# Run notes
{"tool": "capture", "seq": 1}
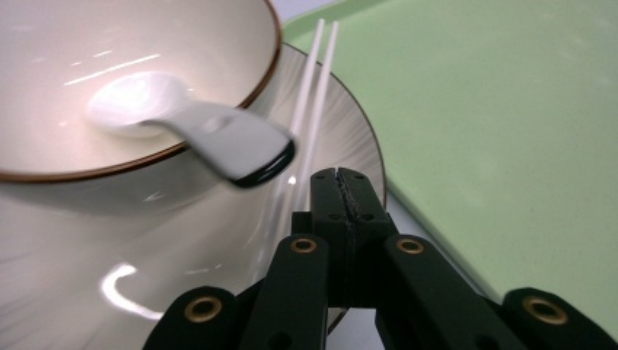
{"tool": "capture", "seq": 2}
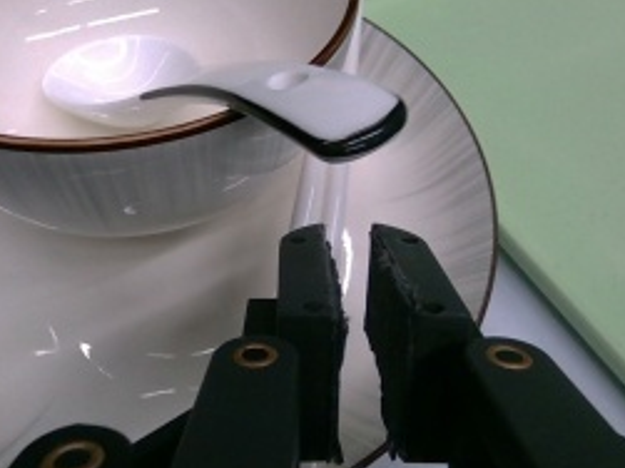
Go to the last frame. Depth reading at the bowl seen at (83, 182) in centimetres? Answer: 9.8
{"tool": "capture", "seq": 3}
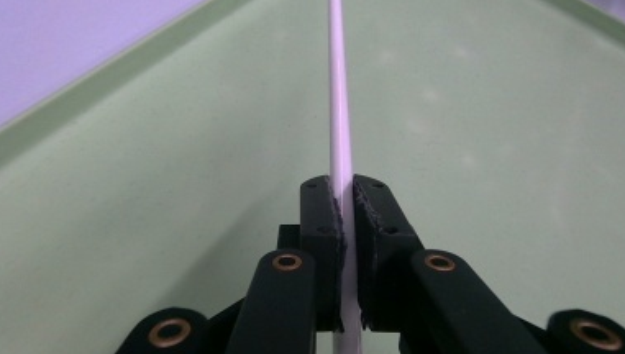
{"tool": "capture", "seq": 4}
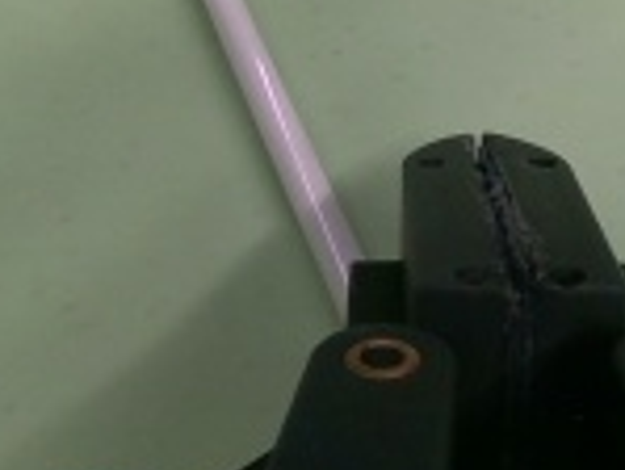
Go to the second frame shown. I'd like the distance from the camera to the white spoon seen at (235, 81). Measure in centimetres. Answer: 9.5
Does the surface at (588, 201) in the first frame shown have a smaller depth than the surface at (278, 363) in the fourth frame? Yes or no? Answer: no
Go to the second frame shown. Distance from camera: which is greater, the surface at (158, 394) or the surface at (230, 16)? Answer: surface at (230, 16)
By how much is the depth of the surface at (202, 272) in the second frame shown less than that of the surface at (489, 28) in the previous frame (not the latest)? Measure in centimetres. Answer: 8.1
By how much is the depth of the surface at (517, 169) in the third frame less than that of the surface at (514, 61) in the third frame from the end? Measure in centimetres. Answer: 5.0
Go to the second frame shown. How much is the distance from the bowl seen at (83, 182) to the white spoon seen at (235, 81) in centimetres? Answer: 3.4
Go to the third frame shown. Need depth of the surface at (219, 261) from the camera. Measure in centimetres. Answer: 13.8
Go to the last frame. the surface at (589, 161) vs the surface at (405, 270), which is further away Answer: surface at (589, 161)
